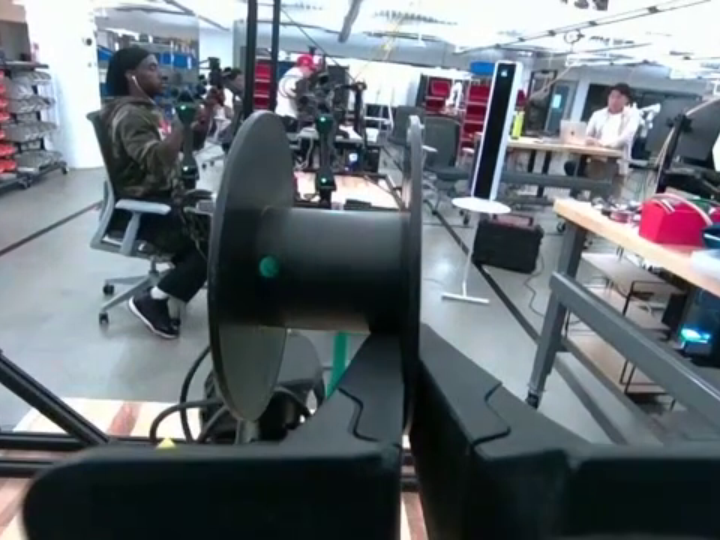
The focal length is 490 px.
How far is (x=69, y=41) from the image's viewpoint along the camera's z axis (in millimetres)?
5208

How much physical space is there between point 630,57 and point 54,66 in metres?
6.08

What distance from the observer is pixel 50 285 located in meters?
3.00

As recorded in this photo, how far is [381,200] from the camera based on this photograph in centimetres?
242.0

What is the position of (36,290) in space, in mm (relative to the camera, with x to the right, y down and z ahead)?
(-1979, 124, 2912)

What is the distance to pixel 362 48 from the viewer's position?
5.41 m

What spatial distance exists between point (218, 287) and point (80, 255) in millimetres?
3954

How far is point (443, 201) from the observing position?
588.1 cm

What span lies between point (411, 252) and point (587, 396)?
275.9cm

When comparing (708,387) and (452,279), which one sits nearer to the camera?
(708,387)

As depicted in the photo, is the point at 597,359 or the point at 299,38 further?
the point at 299,38

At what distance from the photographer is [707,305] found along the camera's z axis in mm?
2882

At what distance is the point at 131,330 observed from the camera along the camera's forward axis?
260.0cm

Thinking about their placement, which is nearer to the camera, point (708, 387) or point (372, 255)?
point (372, 255)

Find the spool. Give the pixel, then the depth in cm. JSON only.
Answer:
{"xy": [323, 278], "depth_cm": 10.7}

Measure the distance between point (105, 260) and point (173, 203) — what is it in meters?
1.38

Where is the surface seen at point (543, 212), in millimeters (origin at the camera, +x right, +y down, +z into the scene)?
(1931, -610, 5145)

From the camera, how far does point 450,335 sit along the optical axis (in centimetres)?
302.3
